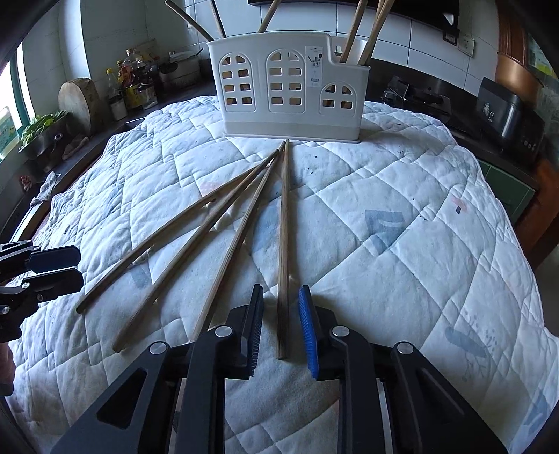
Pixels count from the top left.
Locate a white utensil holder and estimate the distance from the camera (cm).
(290, 94), 21 centimeters
